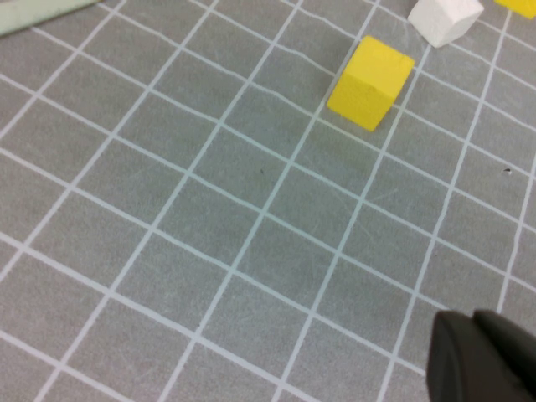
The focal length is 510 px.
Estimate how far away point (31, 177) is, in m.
0.272
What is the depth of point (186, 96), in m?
0.314
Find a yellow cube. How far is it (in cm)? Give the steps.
Location: (373, 79)
Edge pixels: (345, 69), (395, 97)
Size in pixels = √((395 - 345)² + (97 - 69)²) = 57 px
Real size ≈ 3.4 cm
Depth = focal length · real size / size in pixels = 510 · 3.4 / 57 = 30.4 cm
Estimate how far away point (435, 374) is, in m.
0.114
